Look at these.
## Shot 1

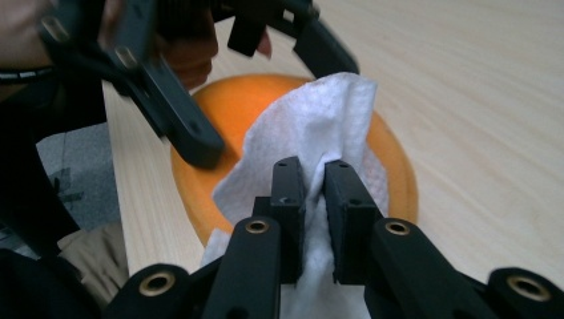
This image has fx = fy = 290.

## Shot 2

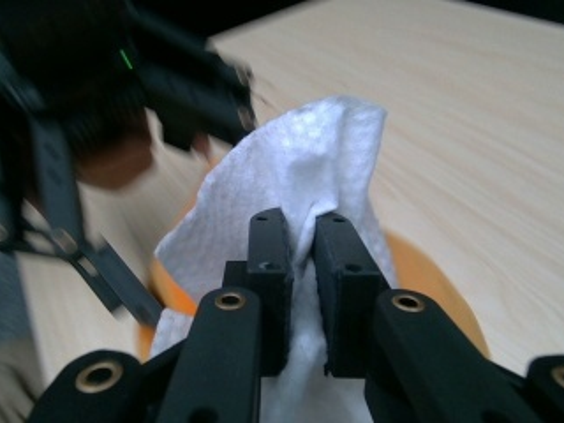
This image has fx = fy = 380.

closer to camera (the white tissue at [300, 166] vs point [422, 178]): white tissue at [300, 166]
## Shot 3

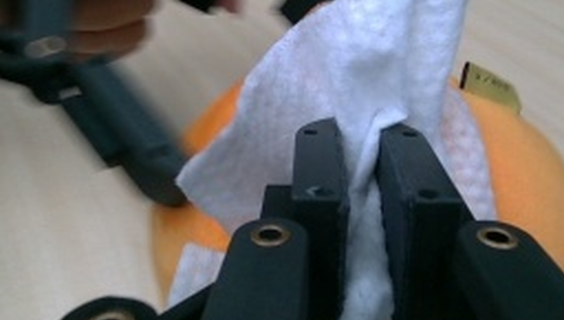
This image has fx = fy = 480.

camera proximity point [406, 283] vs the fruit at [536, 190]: point [406, 283]
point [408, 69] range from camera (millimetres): 105
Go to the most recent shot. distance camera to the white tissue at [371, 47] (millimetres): 97
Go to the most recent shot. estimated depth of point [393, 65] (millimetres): 98
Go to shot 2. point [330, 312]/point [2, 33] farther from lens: point [2, 33]
